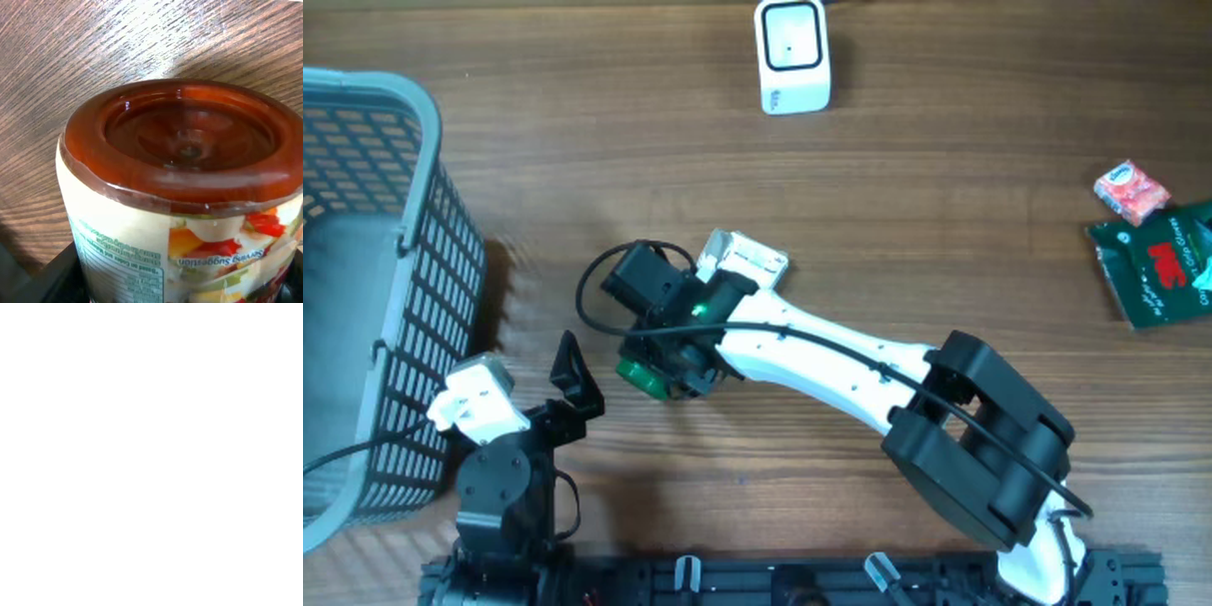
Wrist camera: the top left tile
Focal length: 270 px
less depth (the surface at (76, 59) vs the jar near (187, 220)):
The jar near (187, 220)
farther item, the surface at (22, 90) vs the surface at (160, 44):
The surface at (22, 90)
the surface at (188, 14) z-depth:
3.6 in
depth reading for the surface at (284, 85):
3.4 in
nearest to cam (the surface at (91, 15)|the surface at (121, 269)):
The surface at (121, 269)
